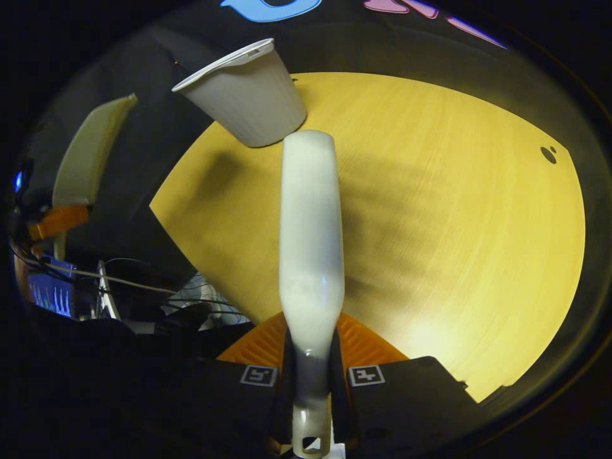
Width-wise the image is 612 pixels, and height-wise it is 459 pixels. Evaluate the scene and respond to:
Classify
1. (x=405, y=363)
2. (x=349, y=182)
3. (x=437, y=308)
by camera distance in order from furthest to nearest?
(x=349, y=182)
(x=437, y=308)
(x=405, y=363)

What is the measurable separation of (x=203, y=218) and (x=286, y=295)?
1.326 ft

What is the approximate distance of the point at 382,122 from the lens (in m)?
0.358

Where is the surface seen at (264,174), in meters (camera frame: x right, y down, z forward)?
(-0.085, -0.129, 0.401)

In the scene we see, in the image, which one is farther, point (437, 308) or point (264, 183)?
point (264, 183)

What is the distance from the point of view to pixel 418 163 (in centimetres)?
30.0

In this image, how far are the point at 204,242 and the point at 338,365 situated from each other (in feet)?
1.332

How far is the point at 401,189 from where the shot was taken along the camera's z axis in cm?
29.7

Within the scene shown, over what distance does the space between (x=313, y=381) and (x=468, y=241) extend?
289 mm

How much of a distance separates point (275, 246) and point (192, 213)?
0.852 feet

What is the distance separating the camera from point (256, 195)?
39.1 centimetres

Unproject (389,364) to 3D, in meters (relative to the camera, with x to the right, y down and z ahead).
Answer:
(0.036, 0.066, 0.064)

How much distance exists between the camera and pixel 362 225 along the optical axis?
0.300m

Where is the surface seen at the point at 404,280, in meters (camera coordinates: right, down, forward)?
(0.138, 0.081, 0.253)

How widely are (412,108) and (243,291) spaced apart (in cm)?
56.9

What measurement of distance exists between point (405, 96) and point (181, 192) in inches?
26.56

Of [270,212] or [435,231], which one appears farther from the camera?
[270,212]

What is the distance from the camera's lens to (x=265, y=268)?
341mm

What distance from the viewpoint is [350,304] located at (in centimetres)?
26.9

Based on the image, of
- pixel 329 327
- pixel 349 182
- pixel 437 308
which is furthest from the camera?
pixel 349 182

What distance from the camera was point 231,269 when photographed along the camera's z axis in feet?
1.190

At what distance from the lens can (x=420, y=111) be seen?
33.4 centimetres

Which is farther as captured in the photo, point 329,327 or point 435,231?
point 435,231
